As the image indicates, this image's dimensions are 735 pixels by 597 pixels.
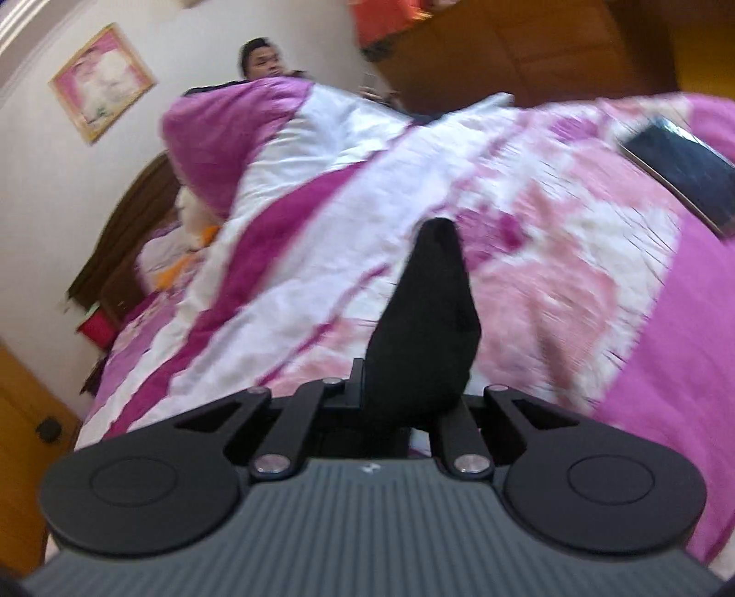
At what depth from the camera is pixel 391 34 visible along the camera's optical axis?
158.6cm

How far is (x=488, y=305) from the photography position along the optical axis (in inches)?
9.73

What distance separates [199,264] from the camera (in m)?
1.197

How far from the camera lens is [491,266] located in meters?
0.274

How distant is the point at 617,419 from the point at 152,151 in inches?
91.66

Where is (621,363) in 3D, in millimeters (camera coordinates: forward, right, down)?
(148, 137, 44)

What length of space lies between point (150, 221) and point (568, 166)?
7.092 ft

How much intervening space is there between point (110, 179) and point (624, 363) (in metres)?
2.416

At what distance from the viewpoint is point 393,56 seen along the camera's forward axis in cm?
175.1

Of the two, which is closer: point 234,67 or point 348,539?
point 348,539

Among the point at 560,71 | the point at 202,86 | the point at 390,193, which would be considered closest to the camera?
the point at 390,193

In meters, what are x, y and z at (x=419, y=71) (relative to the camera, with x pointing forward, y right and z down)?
(1.702, 0.272, -1.230)

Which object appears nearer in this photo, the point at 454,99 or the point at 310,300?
the point at 310,300

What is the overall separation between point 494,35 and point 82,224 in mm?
2542

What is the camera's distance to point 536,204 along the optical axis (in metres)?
0.290

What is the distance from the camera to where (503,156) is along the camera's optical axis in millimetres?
383

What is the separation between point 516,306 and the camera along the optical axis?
0.230m

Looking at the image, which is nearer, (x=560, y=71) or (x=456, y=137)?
(x=456, y=137)

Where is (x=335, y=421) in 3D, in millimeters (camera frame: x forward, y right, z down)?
(89, -10, 38)

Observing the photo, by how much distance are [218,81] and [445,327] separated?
2.285 meters

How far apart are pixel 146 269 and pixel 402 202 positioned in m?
1.856

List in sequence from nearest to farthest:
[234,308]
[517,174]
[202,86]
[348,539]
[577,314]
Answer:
[348,539] < [577,314] < [517,174] < [234,308] < [202,86]

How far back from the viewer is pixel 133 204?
66.58 inches
